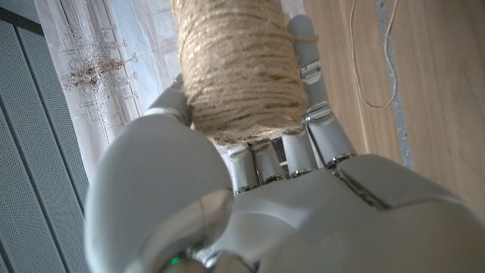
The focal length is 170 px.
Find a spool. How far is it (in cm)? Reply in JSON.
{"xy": [245, 91], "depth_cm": 7.6}
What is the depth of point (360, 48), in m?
0.34
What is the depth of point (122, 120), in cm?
56.4
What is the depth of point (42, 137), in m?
1.06
